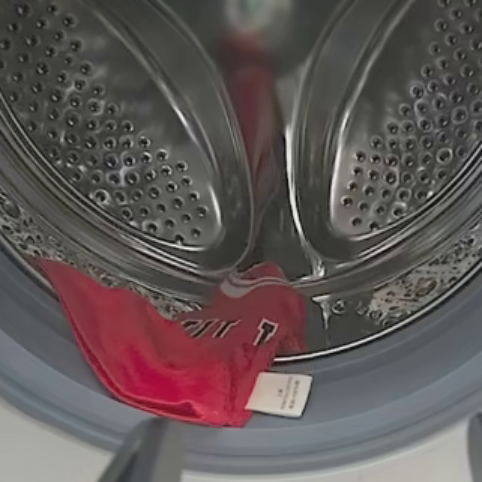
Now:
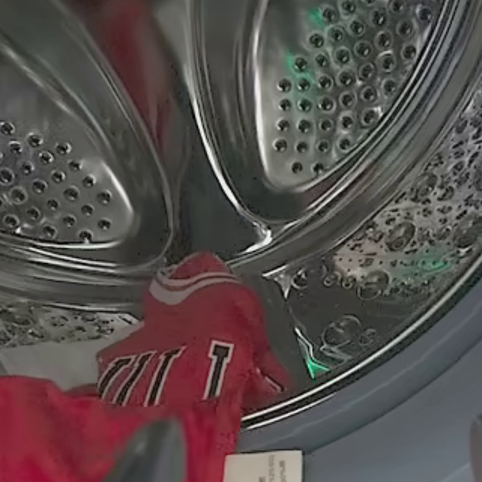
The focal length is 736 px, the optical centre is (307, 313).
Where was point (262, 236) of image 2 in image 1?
[317, 270]
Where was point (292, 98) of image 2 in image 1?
[363, 167]
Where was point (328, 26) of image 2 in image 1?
[403, 119]
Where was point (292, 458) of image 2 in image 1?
[304, 380]
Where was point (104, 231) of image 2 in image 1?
[194, 238]
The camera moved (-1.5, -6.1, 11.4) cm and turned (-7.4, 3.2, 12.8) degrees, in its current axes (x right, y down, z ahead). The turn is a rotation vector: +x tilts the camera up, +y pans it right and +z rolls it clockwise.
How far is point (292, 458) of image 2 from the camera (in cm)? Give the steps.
Match in image 1: (304, 380)
Lens distortion: small
With the camera's turn undone = (304, 380) rotated by (7.4, -3.2, -12.8) degrees = (268, 289)
Shift in y = 289 - 458 = -169 px
Pixels from centre = 289 - 313 = -24 px
Depth = (focal length * move down - pixels from centre * move ahead) / shift = (736 * (-6.1) - (-24) * 11.4) / (-169) = (-4489.6 - (-273.6)) / (-169) = -4216 / (-169) = 24.9 cm
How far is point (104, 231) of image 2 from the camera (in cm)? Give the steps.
Match in image 1: (194, 238)
Lens distortion: small
With the camera's turn undone = (194, 238) rotated by (7.4, -3.2, -12.8) degrees = (124, 172)
Shift in y = 172 - 231 = -59 px
Pixels from centre = 172 - 313 = -141 px
Depth = (focal length * move down - pixels from centre * move ahead) / shift = (736 * (-6.1) - (-141) * 11.4) / (-59) = (-4489.6 - (-1607.4)) / (-59) = -2882.2 / (-59) = 48.9 cm
